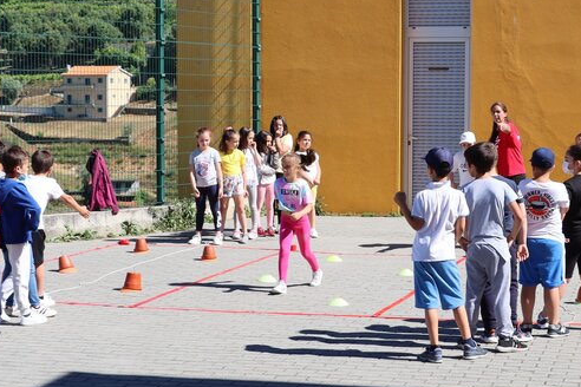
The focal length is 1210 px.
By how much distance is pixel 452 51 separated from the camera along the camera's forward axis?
851 inches

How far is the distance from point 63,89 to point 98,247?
3259mm

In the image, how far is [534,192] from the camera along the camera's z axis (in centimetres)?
1021

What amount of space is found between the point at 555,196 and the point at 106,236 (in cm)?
964

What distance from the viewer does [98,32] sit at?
18.8 m

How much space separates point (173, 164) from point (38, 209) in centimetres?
940

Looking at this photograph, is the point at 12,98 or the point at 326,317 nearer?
the point at 326,317

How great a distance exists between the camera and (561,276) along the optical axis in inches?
408

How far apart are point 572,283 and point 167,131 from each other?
8.25 m

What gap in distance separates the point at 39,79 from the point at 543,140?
8523 millimetres

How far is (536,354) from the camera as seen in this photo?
998 cm

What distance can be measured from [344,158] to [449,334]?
1121cm

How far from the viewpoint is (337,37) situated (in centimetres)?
2170

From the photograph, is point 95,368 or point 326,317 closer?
point 95,368

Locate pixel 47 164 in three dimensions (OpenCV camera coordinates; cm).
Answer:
(-225, -27, 1141)

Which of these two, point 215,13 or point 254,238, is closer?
point 254,238

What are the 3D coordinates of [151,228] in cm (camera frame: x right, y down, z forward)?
(-217, 55, 1916)

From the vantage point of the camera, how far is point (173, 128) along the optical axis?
20218 millimetres

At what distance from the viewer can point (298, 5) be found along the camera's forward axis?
21.9 metres

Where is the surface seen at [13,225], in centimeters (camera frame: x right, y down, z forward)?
(-246, 29, 1095)

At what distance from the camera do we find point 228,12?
21885 mm

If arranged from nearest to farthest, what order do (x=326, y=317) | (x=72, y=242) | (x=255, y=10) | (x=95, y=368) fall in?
(x=95, y=368) < (x=326, y=317) < (x=72, y=242) < (x=255, y=10)

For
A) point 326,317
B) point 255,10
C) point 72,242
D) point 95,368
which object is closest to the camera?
point 95,368
